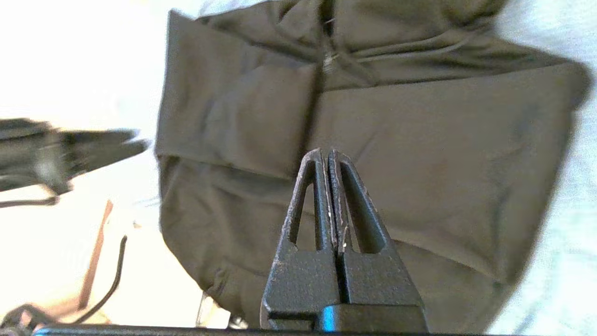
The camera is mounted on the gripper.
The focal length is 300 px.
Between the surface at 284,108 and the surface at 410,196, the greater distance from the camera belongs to the surface at 284,108.
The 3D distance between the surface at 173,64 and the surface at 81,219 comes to 148.4cm.
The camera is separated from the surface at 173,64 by 51.2cm.
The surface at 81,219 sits 157.0cm from the camera.
